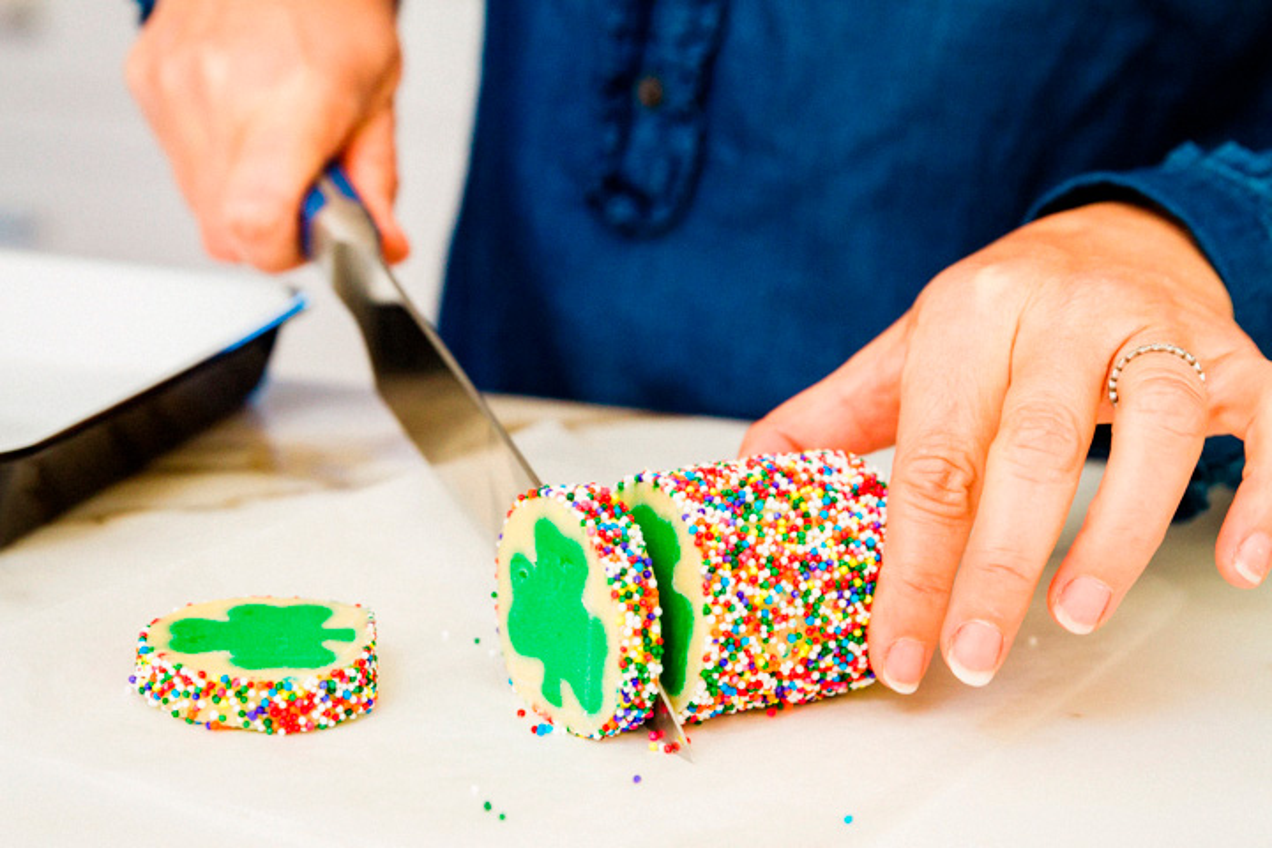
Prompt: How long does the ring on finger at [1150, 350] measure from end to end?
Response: The true length of the ring on finger at [1150, 350], not its pixel size, is 0.018m.

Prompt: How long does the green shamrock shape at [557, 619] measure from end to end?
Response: The true length of the green shamrock shape at [557, 619], not its pixel size, is 0.041m.

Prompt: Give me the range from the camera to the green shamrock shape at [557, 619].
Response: The photo places the green shamrock shape at [557, 619] at a depth of 0.395m.

